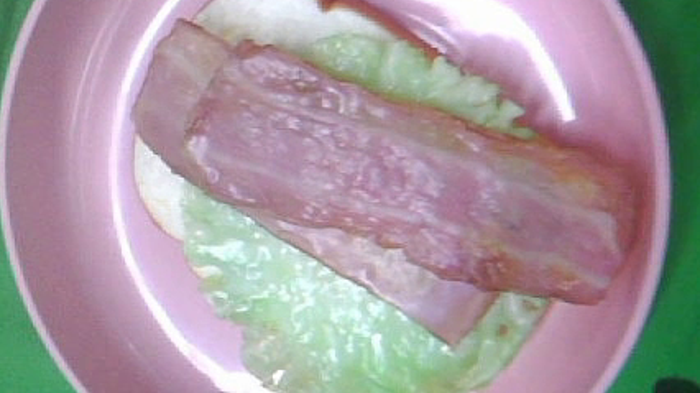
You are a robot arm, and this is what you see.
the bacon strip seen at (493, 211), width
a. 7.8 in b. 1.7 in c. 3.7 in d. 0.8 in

b. 1.7 in

